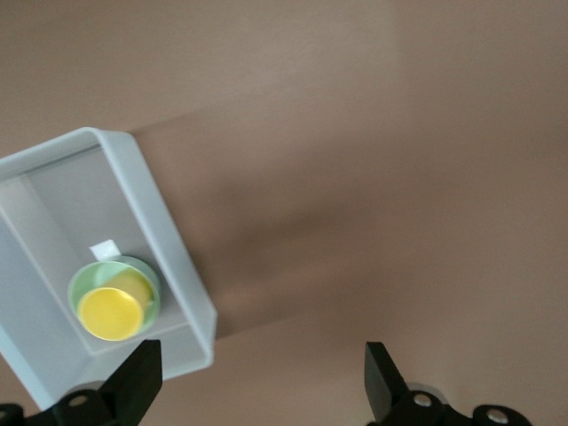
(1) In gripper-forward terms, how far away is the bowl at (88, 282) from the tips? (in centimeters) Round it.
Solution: approximately 28 centimeters
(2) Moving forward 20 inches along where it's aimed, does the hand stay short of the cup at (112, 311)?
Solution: nope
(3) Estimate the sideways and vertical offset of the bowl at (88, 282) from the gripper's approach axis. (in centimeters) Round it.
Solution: left: 25 centimeters, down: 5 centimeters
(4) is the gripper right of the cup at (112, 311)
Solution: yep
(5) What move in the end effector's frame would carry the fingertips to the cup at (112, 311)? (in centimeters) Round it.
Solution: left: 20 centimeters, down: 8 centimeters, forward: 25 centimeters
